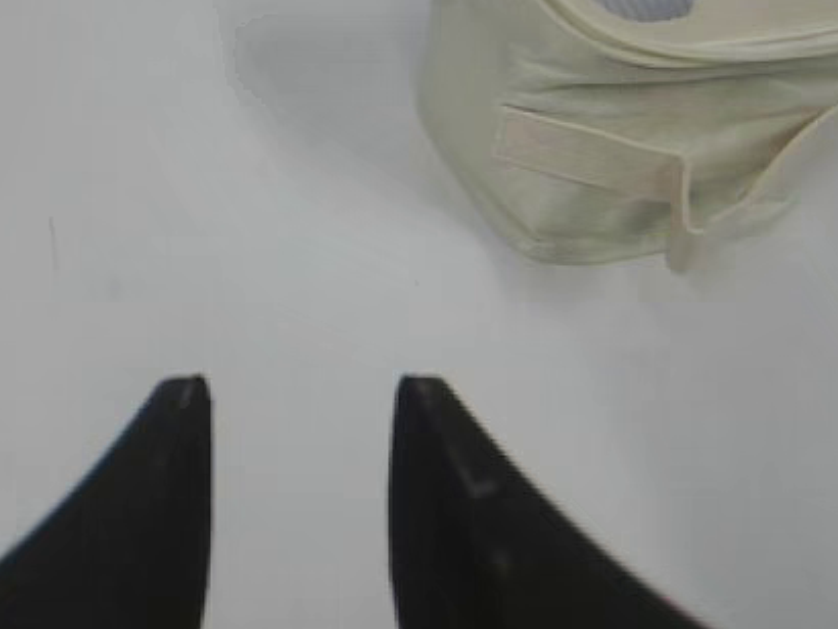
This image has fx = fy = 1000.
Compared with the jaws, the bag at column 646, row 105 is off to the right.
The bag at column 646, row 105 lies ahead of the gripper tips, along the gripper axis, by 0.291 m.
